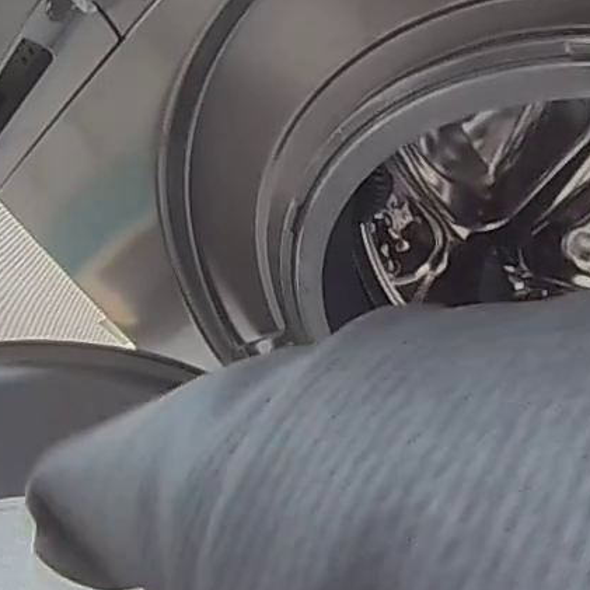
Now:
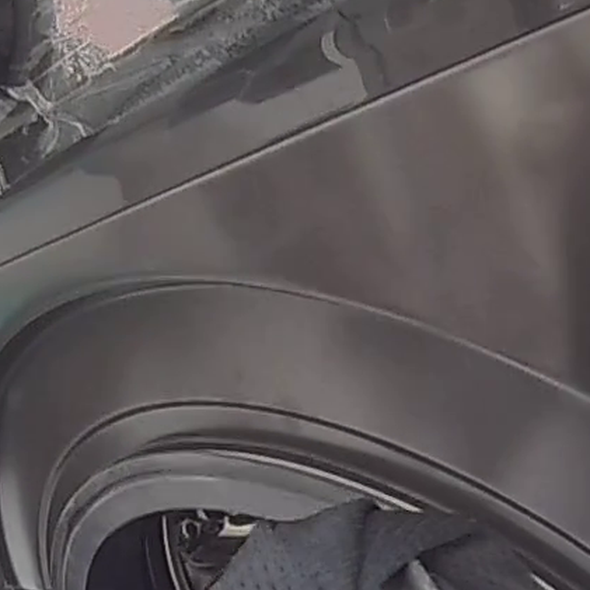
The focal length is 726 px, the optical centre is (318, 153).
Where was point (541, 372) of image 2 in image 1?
out of view
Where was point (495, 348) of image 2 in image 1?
out of view
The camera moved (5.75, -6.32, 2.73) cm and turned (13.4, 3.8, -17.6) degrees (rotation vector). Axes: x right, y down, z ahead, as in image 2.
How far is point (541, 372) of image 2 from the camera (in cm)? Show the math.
Match in image 1: out of view, so can't triangulate
Depth ≈ 17.1 cm
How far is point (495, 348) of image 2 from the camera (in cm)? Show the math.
Match in image 1: out of view, so can't triangulate
Depth ≈ 17.5 cm
